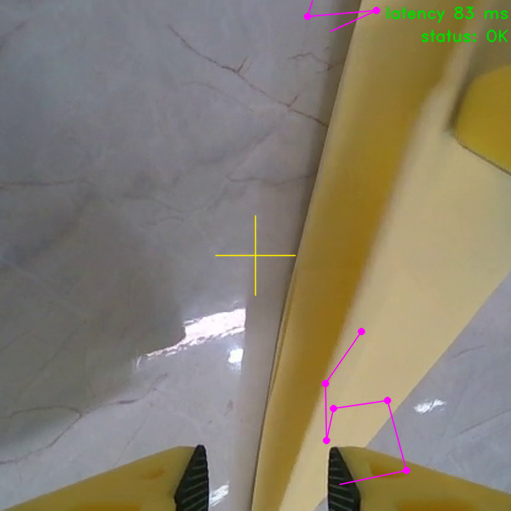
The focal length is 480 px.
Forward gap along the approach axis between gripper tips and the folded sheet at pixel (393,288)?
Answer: 5.5 cm
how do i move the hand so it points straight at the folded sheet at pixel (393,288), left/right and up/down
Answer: 3.6 cm to the right, 1.2 cm up
